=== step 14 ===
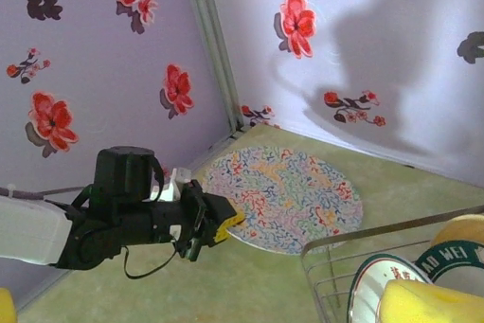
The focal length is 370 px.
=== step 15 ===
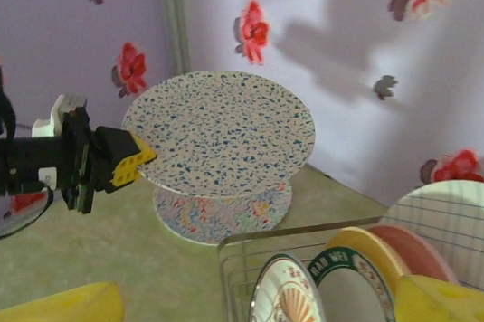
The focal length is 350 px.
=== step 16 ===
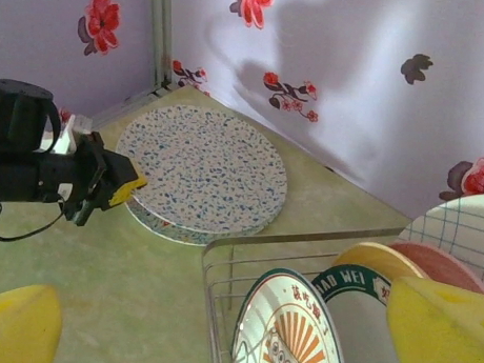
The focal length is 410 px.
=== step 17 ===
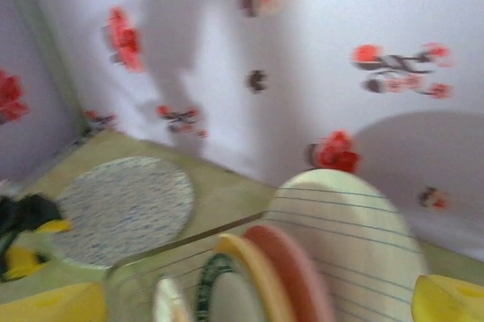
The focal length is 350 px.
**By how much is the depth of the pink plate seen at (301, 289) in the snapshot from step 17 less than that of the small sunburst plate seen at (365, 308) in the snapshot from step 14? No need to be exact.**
7 centimetres

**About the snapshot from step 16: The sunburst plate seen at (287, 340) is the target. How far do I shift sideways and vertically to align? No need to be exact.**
right: 6 centimetres, then down: 24 centimetres

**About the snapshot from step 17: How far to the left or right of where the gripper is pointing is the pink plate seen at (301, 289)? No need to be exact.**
right: 4 centimetres

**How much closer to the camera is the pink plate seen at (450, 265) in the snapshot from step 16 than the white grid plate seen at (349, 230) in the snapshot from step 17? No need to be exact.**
5 centimetres

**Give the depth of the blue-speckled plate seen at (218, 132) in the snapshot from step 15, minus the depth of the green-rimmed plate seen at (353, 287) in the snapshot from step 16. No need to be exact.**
9 centimetres

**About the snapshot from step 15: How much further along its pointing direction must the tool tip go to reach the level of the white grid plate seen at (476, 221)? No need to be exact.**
23 centimetres

